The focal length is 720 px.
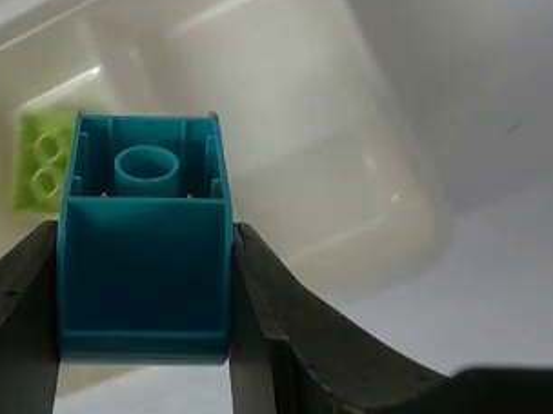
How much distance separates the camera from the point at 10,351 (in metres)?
0.093

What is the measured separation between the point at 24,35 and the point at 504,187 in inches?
8.24

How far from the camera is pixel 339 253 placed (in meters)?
0.326

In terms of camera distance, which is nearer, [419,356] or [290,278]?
[290,278]

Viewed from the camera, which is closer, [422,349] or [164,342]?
[164,342]

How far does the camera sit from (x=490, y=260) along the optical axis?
32.3cm

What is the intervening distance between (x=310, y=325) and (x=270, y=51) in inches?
9.58

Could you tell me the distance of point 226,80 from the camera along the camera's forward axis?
32.4cm

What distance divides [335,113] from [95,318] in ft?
0.692

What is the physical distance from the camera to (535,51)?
0.315 metres

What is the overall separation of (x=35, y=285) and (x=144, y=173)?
45 mm

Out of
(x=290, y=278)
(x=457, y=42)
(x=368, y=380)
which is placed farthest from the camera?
(x=457, y=42)

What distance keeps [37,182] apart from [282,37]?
129 millimetres

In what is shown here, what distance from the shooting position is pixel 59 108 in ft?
1.079

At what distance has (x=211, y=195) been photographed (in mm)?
144

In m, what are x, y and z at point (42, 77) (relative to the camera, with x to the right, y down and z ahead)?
(-0.106, -0.059, 0.311)

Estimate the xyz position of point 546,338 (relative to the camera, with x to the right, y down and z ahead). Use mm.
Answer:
(112, 55, 324)

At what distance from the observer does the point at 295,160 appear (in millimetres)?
324

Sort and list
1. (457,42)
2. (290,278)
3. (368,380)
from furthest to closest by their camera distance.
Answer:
(457,42) > (290,278) > (368,380)

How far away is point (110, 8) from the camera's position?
0.269 meters

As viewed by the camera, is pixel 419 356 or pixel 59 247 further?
pixel 419 356

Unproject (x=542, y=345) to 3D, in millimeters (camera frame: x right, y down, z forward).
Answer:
(111, 58, 324)

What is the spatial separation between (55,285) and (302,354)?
0.059 metres
